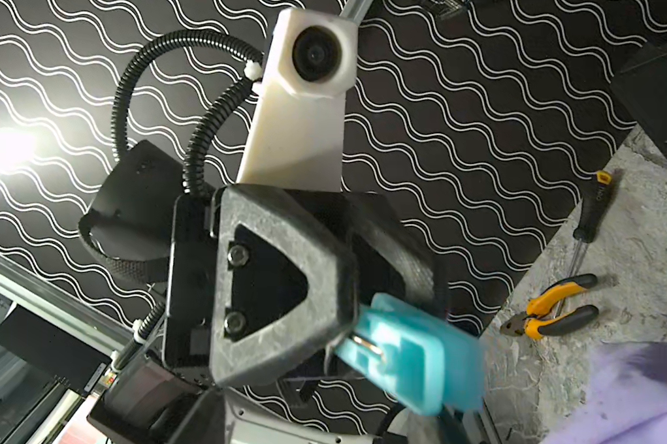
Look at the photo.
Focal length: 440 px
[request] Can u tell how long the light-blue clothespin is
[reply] ~2.9 centimeters.
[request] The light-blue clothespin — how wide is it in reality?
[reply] ~1.8 centimeters.
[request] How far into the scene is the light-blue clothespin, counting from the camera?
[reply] ~8.8 centimeters.
